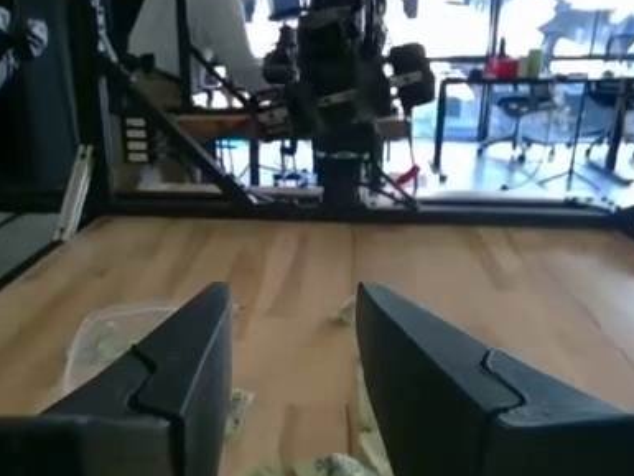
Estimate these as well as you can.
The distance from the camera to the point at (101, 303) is 522 millimetres.
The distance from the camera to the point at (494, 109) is 3986 millimetres.
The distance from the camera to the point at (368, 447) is 345 millimetres.
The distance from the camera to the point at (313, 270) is 612 millimetres.
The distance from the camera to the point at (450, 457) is 74 millimetres.
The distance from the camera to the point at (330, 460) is 322 millimetres.
